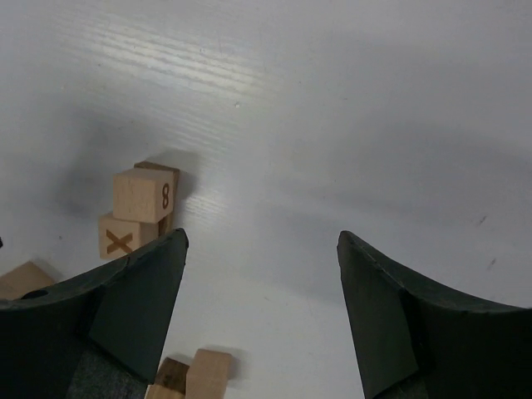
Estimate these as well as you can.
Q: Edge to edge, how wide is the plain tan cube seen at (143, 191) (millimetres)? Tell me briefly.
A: Around 40 millimetres across.
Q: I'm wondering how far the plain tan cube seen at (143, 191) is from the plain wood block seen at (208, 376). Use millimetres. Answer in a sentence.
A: I get 160 millimetres.
